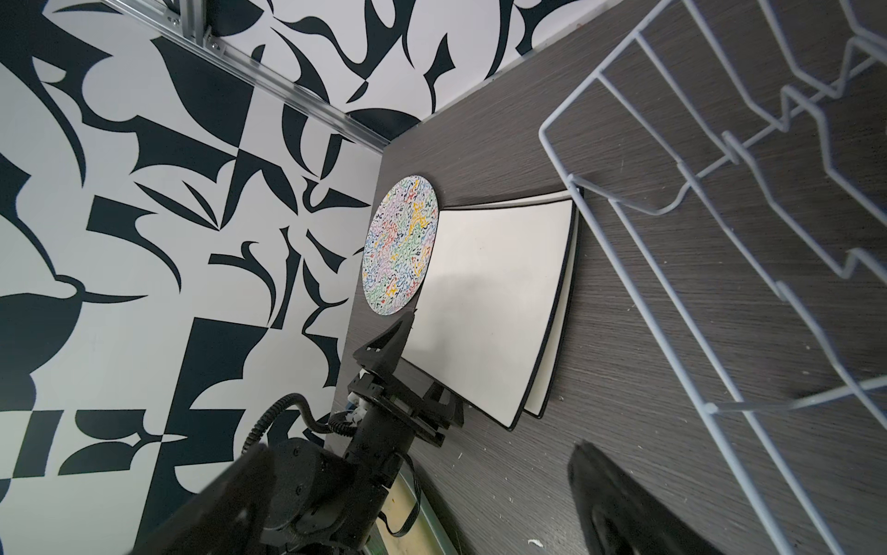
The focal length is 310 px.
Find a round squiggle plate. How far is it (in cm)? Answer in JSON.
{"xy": [401, 245], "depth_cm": 58.8}
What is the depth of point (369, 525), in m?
0.273
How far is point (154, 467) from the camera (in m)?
0.566
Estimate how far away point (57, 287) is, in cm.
48.8
